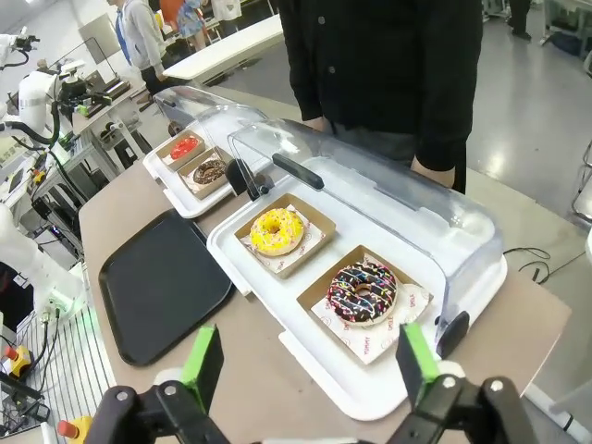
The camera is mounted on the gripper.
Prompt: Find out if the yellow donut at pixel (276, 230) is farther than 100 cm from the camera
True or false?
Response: false

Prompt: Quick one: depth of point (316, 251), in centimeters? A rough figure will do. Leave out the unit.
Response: 53

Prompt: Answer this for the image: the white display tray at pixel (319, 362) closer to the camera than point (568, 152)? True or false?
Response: true

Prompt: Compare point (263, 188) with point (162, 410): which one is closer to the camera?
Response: point (162, 410)

